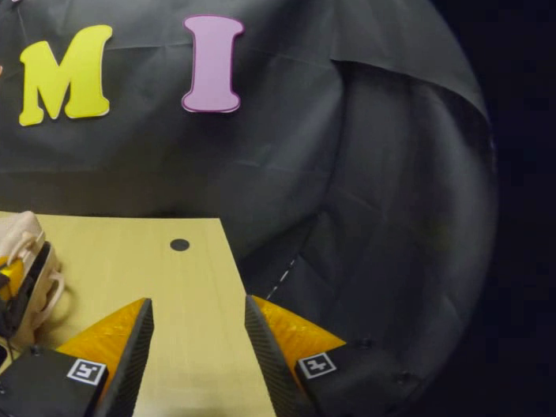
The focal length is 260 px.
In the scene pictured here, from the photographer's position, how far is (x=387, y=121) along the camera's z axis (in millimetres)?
772

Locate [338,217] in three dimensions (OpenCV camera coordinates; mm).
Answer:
(237, 36, 988)

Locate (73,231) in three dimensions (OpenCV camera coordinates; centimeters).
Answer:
(-64.9, 8.1, 64.8)

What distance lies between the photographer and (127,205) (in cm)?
76.6

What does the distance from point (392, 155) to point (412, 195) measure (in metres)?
0.155

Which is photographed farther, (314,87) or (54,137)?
(314,87)

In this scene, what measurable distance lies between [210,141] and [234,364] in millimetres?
694

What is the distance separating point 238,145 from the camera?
80.8cm

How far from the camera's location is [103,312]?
0.436m

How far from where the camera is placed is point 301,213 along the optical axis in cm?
104.1

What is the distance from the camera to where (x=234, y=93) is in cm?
71.2

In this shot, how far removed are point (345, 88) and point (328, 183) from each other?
1.359ft

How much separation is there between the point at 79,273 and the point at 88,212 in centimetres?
31.4

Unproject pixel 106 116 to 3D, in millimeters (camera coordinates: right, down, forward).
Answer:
(-480, -325, 601)

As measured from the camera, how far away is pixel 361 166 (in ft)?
2.907

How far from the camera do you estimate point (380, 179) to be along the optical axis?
83.2 centimetres

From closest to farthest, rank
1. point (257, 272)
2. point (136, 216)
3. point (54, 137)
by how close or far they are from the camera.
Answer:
point (54, 137) < point (136, 216) < point (257, 272)

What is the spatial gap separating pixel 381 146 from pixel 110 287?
931 mm

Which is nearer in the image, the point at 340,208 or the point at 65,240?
the point at 65,240

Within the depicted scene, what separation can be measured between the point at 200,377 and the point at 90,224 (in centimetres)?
67.1

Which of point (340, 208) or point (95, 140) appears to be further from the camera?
point (340, 208)

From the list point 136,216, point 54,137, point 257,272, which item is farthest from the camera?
point 257,272

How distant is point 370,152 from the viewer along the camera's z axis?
84.8 cm
